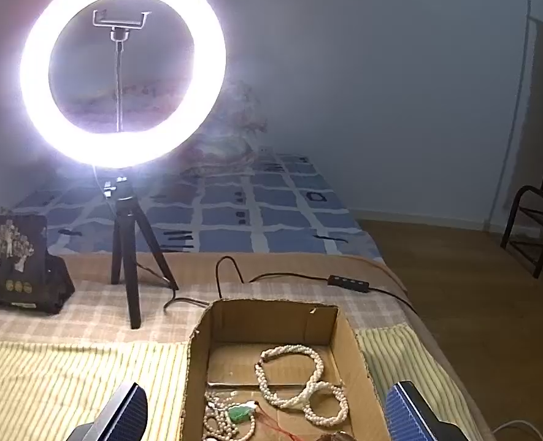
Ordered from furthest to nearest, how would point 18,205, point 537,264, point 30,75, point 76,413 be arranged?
1. point 537,264
2. point 18,205
3. point 30,75
4. point 76,413

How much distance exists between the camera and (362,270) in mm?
686

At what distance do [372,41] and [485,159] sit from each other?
2.907 ft

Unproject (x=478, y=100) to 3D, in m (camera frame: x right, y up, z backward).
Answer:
(1.071, 0.672, -1.714)

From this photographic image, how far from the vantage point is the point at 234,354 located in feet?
1.426

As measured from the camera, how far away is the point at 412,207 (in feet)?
6.313

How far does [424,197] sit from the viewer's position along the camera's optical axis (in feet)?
6.264

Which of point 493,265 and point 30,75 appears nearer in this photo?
point 30,75

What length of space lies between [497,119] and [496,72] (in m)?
0.261

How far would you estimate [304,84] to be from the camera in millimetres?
1653

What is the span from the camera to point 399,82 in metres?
1.671

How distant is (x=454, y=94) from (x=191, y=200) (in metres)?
1.462

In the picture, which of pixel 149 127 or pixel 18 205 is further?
pixel 18 205

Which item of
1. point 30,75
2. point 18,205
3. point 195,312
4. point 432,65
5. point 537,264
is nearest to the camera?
point 30,75

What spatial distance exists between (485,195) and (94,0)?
210.0 cm

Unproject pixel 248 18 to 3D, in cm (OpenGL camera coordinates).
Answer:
(-9.8, 90.8, -150.9)

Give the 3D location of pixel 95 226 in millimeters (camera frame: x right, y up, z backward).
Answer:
(-406, -3, -811)

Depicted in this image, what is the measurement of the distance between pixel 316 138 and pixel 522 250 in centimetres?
125.0

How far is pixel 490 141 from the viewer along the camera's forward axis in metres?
1.798

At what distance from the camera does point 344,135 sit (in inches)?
69.32

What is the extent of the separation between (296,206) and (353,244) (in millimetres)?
271

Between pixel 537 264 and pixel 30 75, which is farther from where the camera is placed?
pixel 537 264

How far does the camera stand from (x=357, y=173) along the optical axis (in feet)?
6.030
